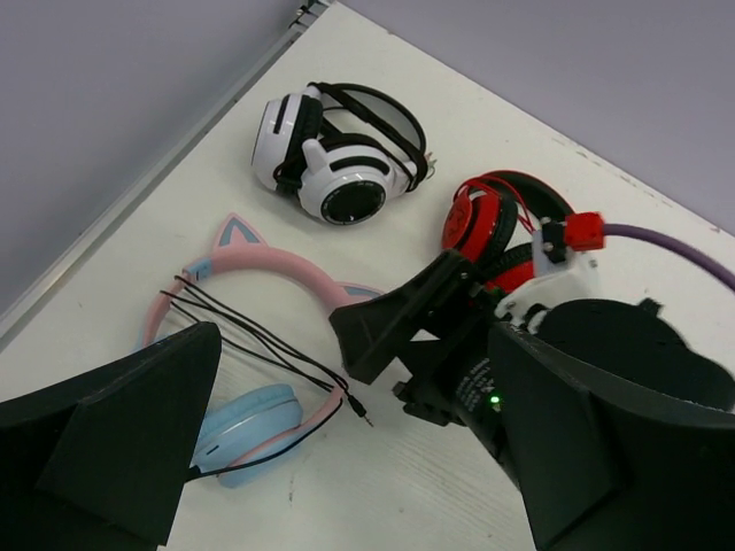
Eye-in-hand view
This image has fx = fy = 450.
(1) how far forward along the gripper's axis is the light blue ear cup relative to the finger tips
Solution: 3.3 centimetres
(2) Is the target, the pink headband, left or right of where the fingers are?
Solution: left
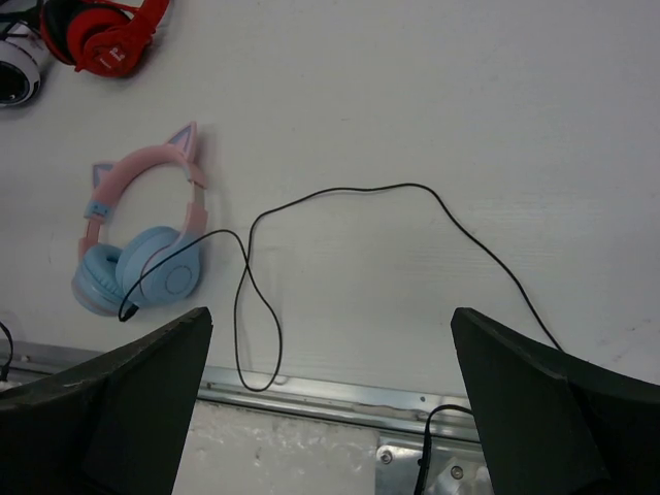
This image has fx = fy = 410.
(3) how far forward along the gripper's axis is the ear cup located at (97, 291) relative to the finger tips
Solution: 16.7 centimetres
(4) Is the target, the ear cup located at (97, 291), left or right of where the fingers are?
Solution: left
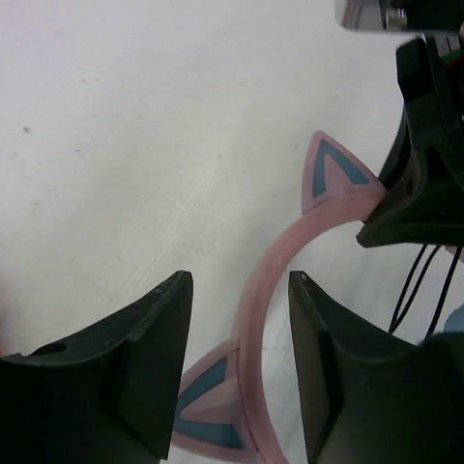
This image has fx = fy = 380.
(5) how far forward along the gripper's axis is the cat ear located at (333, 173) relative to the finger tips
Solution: 7.7 centimetres
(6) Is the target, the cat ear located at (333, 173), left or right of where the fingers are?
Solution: right
